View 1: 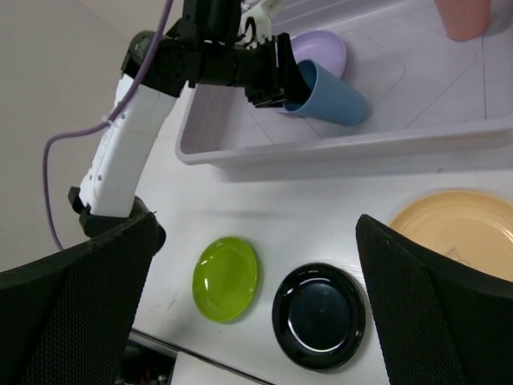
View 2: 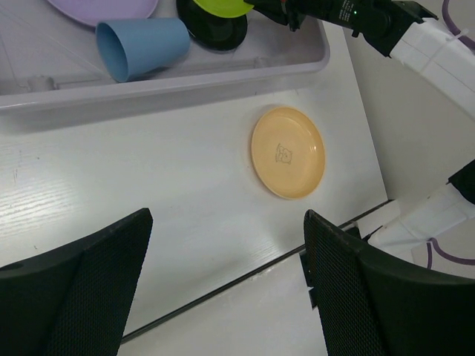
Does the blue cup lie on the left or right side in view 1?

right

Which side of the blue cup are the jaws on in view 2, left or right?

right

